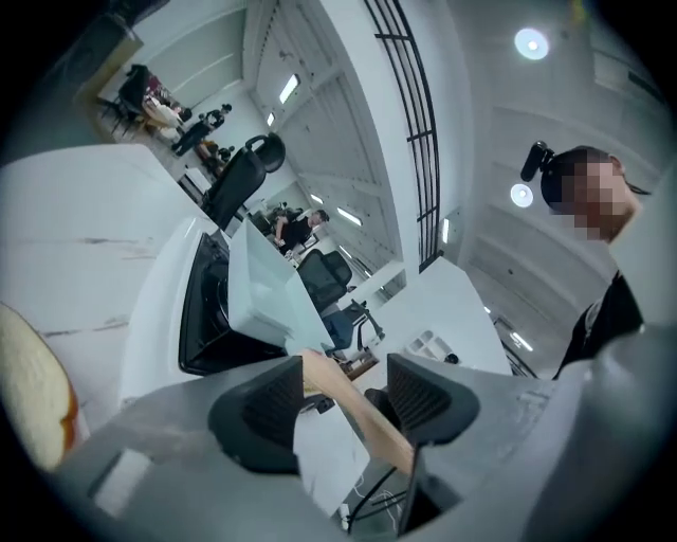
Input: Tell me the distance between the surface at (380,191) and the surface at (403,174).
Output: Approx. 58.6 cm
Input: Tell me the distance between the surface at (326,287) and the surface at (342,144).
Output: Approx. 268.4 cm
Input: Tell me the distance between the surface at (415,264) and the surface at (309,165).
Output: Approx. 403.4 cm
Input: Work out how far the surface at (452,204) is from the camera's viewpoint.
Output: Approx. 336.5 cm
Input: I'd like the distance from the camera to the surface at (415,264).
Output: Approx. 347.4 cm
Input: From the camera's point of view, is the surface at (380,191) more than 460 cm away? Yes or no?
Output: No
